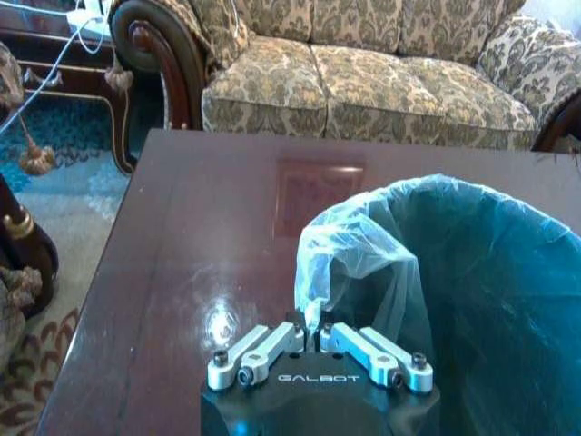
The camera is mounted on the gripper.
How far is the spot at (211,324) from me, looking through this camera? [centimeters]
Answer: 48.4
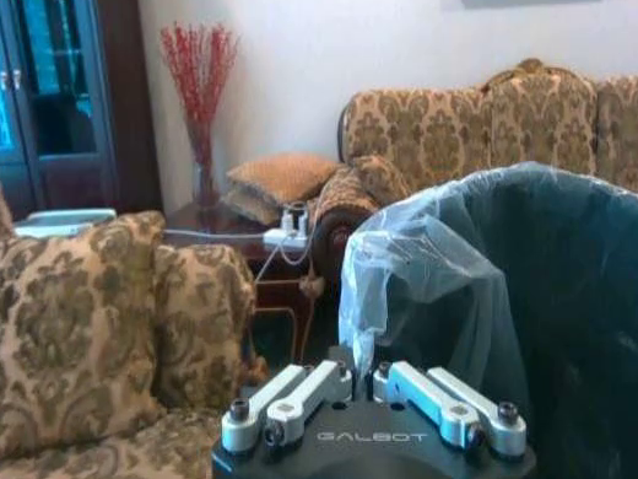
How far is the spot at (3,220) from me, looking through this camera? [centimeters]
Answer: 111.3
